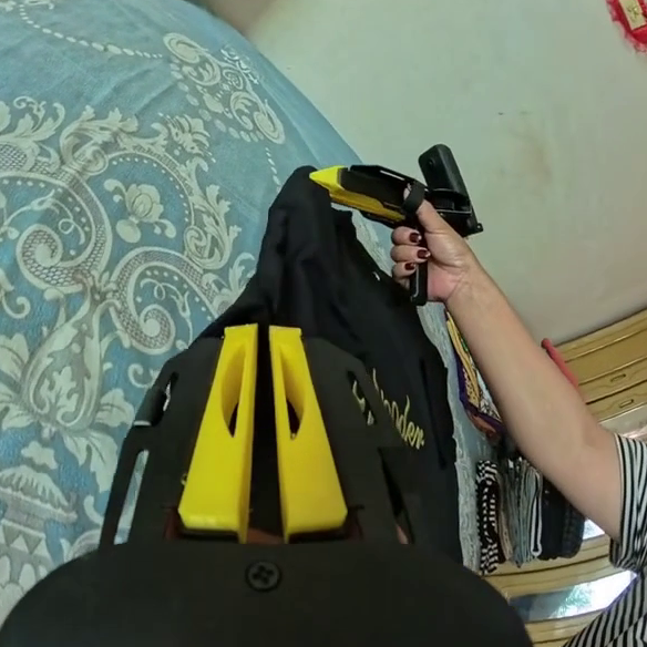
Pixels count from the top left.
Which is closer to where the photo was taken from, the surface at column 379, row 131 or the surface at column 359, row 247? Reply in plain English.
The closer one is the surface at column 359, row 247.
Tell me how far into the scene the surface at column 134, row 276 sits, measured from the camera. Reply in plain English.
The camera is 8 inches from the surface at column 134, row 276.
Could you estimate how far the surface at column 473, row 133 is from the camera? Reply in plain English.
Somewhere near 32 inches.
For the log: distance between the surface at column 379, row 131 and the surface at column 144, row 237? Reply in plain English.
Approximately 34 inches.
Along the viewing direction, how far away is the surface at column 144, row 237? Reply in plain English.
Its depth is about 8 inches.
In terms of depth, which comes first from the camera: the surface at column 324, row 504 or the surface at column 287, row 588? Reply in plain English.
Should be the surface at column 287, row 588.
Please compute the straight-line distance between the surface at column 134, row 276 and the surface at column 324, row 504. Reply in plain English.
About 8 inches.
